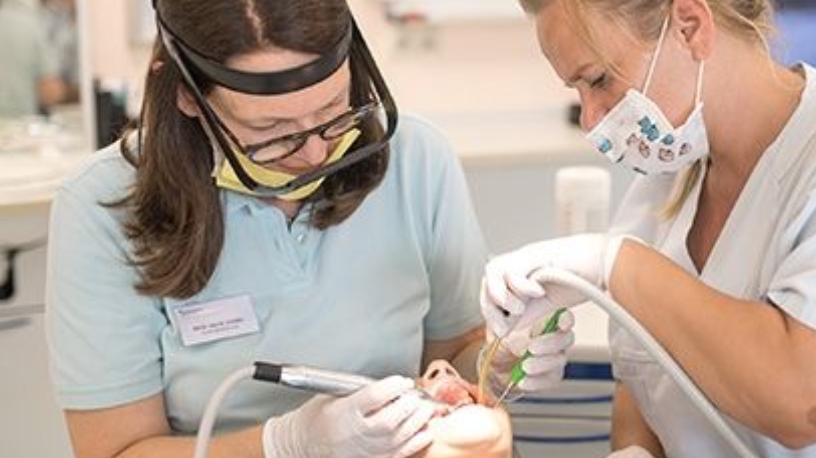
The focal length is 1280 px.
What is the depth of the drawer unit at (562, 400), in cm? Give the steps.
Edges: (509, 406), (610, 405)
Real span ~ 17.2 cm
Span in the image = sqrt((610 - 509)**2 + (406 - 405)**2) = 101 px
Distance from the camera = focal length * real span / span in the image = 1280 * 17.2 / 101 = 218.0 cm
